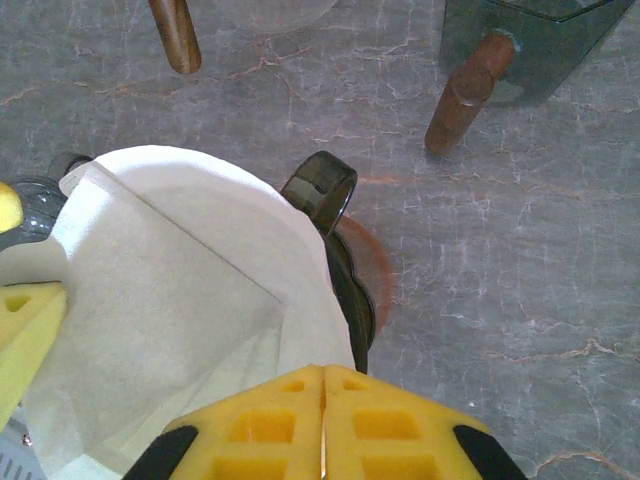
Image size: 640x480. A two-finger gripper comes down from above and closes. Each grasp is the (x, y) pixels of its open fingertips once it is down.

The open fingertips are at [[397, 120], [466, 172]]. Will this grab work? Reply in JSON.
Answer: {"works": false, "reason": "slips"}

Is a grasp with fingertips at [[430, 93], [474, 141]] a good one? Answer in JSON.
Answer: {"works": true}

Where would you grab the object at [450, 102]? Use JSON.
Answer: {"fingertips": [[421, 89], [495, 141]]}

